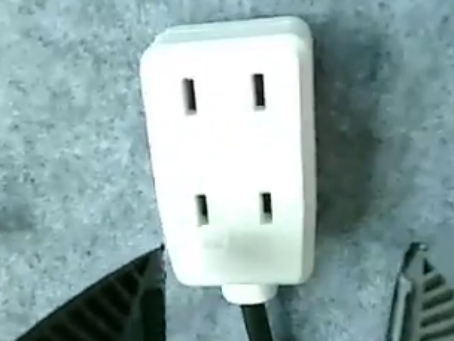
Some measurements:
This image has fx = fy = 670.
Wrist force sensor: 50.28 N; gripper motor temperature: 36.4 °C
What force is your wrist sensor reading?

50.28 N

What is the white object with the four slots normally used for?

It is used to supply electricity to devices plugged into it.

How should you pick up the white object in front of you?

Grip its body firmly by the sides.

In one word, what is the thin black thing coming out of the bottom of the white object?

Cord

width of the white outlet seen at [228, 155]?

Approximately 3.0 centimeters.

